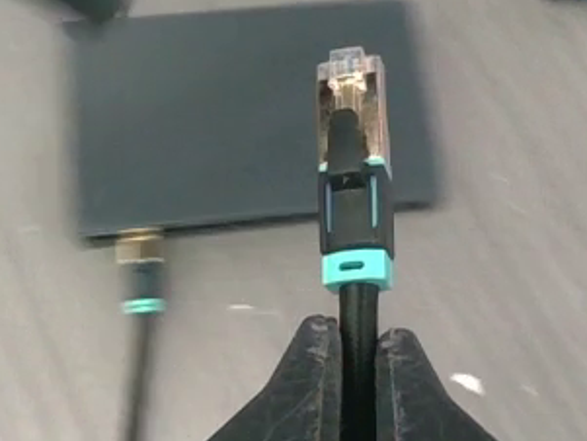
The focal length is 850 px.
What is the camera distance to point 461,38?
414 millimetres

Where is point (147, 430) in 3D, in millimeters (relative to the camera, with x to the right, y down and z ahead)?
(-60, 88, 358)

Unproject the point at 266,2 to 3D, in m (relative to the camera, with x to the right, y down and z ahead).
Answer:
(-0.012, -0.106, 0.419)

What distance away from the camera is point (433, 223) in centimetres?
38.5

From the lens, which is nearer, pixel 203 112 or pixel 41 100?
pixel 203 112

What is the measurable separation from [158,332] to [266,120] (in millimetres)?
103

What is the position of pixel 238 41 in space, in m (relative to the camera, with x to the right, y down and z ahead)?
(-0.023, -0.080, 0.385)

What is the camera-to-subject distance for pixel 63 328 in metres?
0.371

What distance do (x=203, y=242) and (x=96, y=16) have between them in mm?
238

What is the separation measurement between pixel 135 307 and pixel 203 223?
45 mm

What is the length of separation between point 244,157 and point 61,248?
9.1 cm

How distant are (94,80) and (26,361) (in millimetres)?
124

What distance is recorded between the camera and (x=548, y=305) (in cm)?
37.4

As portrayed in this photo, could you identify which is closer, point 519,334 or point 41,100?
point 519,334

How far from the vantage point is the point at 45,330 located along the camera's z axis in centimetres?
37.1

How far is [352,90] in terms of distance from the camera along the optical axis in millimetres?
149

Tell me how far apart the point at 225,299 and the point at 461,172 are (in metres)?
0.124

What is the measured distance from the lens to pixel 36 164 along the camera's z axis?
0.393 m

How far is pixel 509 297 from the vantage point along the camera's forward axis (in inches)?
14.75

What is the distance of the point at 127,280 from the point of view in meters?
0.377

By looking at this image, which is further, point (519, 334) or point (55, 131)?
point (55, 131)
